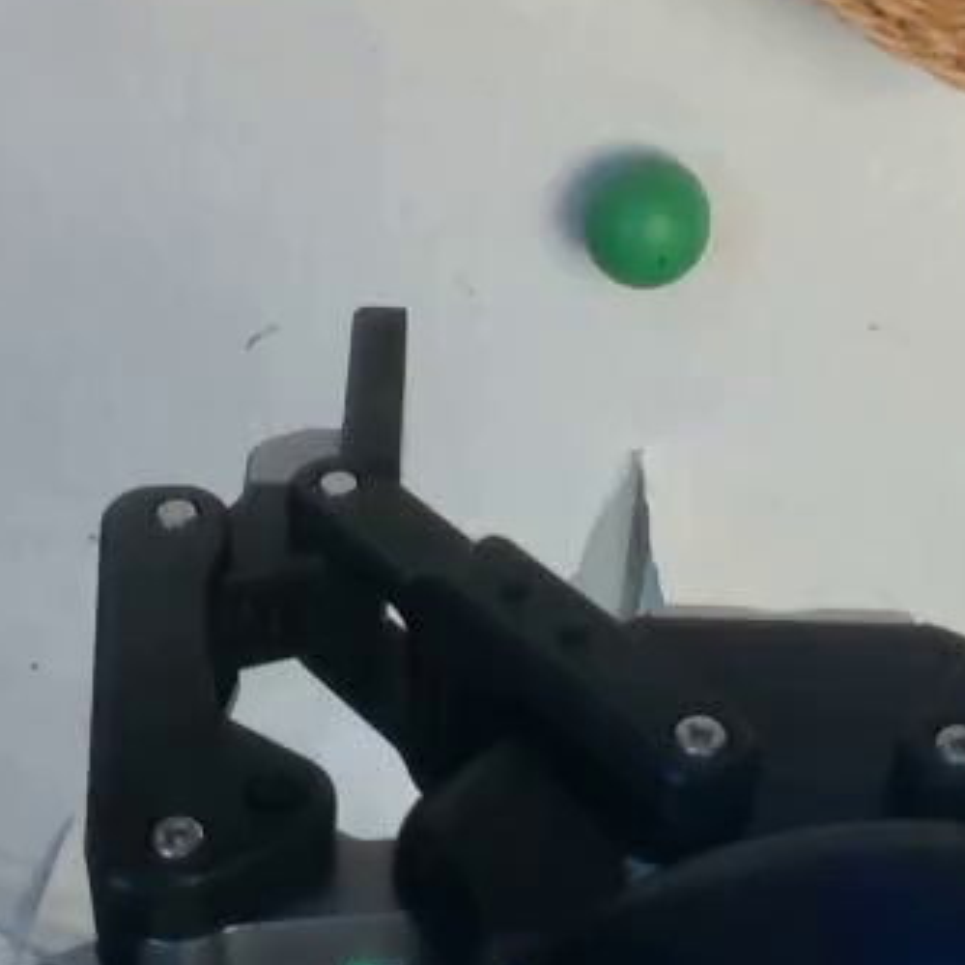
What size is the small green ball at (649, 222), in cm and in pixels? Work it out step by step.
True size ~ 4.0 cm
Endpoints: (593, 251), (704, 195)
Size in pixels = sqrt((704 - 593)**2 + (251 - 195)**2) = 124 px
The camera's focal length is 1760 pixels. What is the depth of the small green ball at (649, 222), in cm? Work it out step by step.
Distance = focal length * true size / size in pixels = 1760 * 4.0 / 124 = 56.8 cm
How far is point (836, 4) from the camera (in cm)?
49.2
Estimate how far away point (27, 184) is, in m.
0.603
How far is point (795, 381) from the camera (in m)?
0.660
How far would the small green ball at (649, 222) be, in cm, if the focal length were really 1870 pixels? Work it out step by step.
Distance = focal length * true size / size in pixels = 1870 * 4.0 / 124 = 60.3 cm
